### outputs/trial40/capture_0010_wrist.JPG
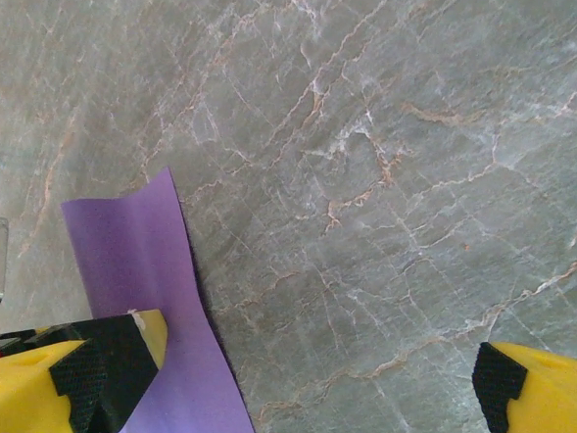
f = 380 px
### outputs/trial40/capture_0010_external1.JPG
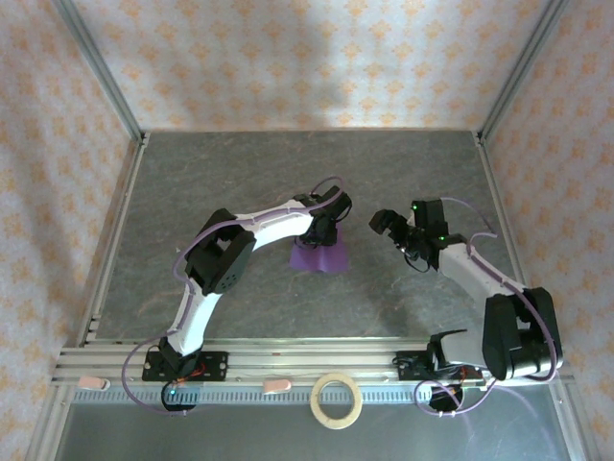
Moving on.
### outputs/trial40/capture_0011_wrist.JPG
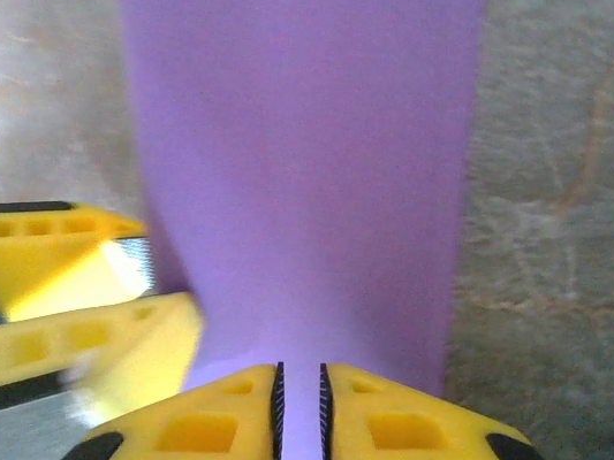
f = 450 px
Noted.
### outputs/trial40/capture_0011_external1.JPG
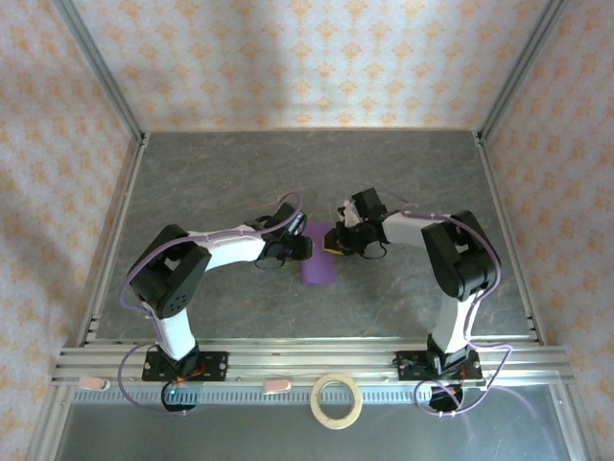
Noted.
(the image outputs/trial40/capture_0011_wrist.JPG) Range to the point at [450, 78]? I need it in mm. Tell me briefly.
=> The camera is separated from the point at [450, 78] by 72mm.
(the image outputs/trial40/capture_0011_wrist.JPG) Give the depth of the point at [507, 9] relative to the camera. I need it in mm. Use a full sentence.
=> The range from the camera to the point at [507, 9] is 63mm.
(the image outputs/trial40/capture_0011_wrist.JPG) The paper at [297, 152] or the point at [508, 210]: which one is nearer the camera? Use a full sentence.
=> Looking at the paper at [297, 152] and the point at [508, 210], the camera sits closer to the point at [508, 210].
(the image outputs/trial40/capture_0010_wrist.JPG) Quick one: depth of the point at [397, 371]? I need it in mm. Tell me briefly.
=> The camera is separated from the point at [397, 371] by 157mm.
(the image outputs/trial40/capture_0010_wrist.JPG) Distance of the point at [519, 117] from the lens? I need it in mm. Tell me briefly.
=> The point at [519, 117] sits 129mm from the camera.
